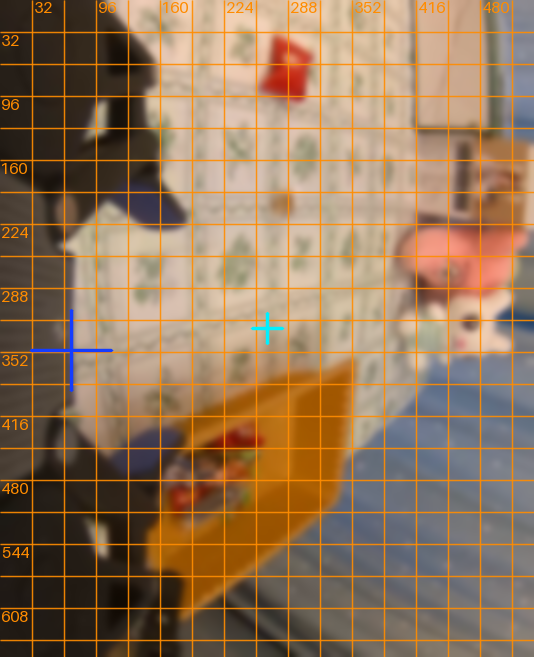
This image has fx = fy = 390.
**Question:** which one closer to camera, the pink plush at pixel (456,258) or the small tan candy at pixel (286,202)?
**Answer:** The small tan candy.

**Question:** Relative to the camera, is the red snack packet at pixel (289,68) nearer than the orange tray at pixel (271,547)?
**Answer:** Yes.

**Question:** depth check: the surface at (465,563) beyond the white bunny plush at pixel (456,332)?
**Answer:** Yes.

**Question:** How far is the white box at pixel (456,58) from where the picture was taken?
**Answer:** 0.431 meters.

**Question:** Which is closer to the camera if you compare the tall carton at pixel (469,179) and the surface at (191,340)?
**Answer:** The surface at (191,340).

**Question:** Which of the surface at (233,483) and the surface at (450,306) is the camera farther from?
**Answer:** The surface at (450,306).

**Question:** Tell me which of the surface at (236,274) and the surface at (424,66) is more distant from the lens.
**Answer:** The surface at (424,66).

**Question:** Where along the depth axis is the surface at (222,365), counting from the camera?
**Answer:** 0.365 meters.

